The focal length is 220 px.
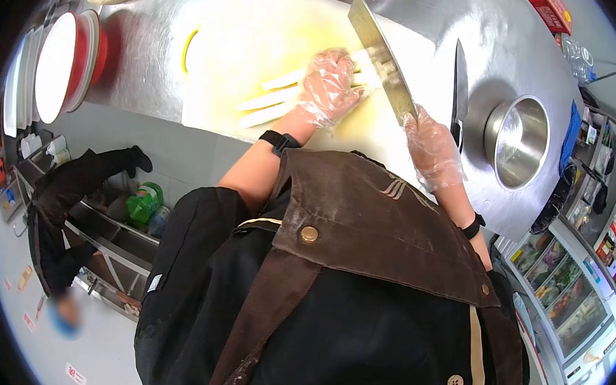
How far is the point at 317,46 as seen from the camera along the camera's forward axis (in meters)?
0.347

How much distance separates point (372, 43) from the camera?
32.0cm

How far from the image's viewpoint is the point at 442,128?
0.820 ft

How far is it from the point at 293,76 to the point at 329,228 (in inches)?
12.28

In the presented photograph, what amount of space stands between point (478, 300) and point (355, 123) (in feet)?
1.251

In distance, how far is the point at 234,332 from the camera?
0.371 feet

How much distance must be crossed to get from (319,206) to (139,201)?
1613 millimetres

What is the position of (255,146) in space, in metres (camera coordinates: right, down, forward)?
(-0.078, -0.069, 0.317)

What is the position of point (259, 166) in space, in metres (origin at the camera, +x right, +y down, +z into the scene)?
(-0.066, -0.035, 0.291)

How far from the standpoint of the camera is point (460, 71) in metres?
0.353

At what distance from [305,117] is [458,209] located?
0.877 feet

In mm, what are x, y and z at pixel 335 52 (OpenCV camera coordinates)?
(42, -230, 306)

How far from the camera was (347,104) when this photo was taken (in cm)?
34.2

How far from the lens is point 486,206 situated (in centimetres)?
55.5

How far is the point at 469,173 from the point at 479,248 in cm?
34.1

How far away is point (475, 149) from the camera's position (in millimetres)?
457

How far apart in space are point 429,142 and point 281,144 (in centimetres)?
20.7

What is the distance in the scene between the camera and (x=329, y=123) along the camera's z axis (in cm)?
34.9
